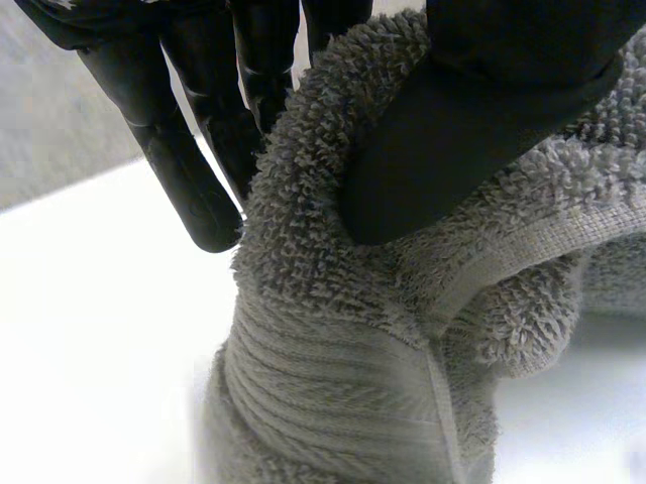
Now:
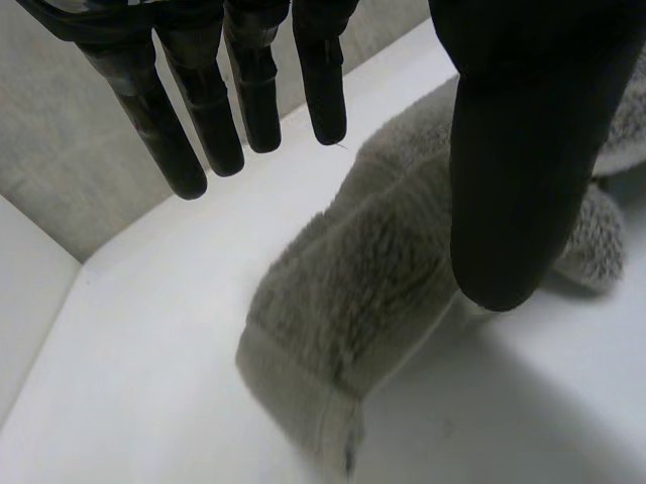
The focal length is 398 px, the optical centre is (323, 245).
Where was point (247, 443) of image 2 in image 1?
out of view
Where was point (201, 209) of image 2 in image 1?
[14, 249]
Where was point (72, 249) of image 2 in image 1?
out of view
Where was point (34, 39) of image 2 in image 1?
out of view
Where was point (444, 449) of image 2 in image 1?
out of view
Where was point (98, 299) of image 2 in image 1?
out of view
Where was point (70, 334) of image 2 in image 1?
out of view
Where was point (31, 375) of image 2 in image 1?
out of view
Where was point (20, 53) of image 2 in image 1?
out of view
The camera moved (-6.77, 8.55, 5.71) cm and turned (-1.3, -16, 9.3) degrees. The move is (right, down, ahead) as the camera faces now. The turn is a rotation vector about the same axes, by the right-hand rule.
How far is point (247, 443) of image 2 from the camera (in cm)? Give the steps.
Same point in image 1: out of view, so can't triangulate
Depth by eye: about 17.7 cm
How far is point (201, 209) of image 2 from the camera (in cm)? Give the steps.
Same point in image 1: (14, 249)
Lens distortion: small
With the camera's turn undone = (14, 249) rotated by (1.3, 16, -9.3) degrees = (167, 274)
Disparity in y = 274 - 209 = 65 px
Pixels from centre = 274 - 245 = 29 px
Depth = (focal length * move down - pixels from centre * move ahead) / disparity = (398 * 8.55 - 29 * 5.71) / 65 = (3402.9 - 165.59) / 65 = 3237.31 / 65 = 49.8 cm
